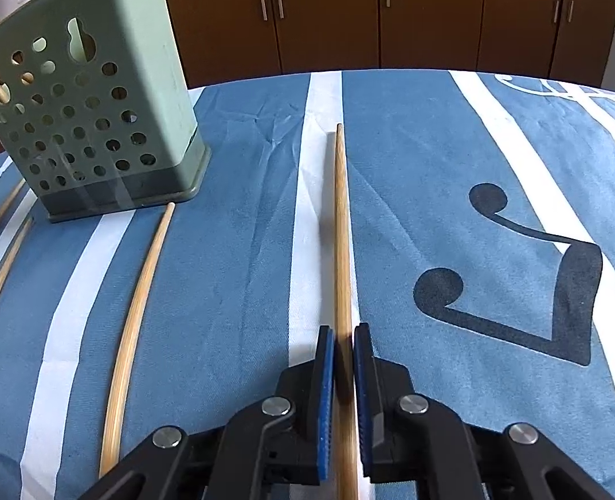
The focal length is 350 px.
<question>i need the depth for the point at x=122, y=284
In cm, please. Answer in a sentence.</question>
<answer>Measured from the camera, the point at x=122, y=284 is 16.5 cm away.</answer>
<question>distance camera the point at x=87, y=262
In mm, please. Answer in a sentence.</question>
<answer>From the lens, the point at x=87, y=262 is about 179 mm away.</answer>
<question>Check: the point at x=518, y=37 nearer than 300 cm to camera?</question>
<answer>yes</answer>
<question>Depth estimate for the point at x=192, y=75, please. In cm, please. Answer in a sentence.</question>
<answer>The point at x=192, y=75 has a depth from the camera of 121.8 cm.</answer>
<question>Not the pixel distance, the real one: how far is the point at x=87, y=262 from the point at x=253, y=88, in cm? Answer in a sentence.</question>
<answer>distance from the point at x=87, y=262 to the point at x=253, y=88 is roughly 20.4 cm</answer>
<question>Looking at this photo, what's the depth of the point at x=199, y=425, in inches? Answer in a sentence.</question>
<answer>The point at x=199, y=425 sits 4.6 in from the camera.</answer>
